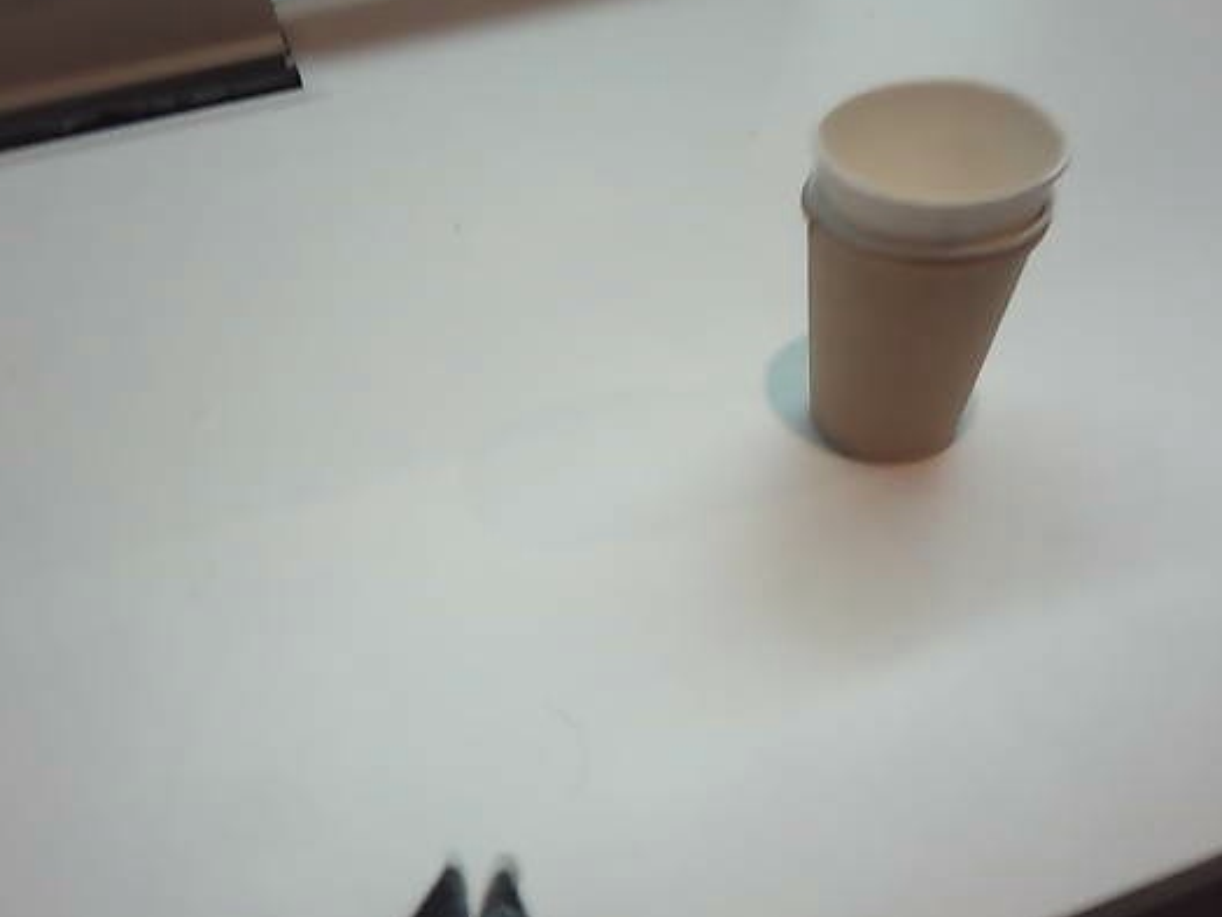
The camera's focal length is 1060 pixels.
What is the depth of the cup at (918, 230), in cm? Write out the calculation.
Physical span ≈ 12.6 cm
Endpoints: (854, 455), (961, 80)
Span in pixels = √((961 − 854)² + (455 − 80)²) = 390 px
Distance from the camera = focal length × physical span / span in pixels = 1060 × 12.6 / 390 = 34.2 cm
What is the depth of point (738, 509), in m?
0.370
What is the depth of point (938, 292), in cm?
31.7
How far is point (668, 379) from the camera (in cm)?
42.2
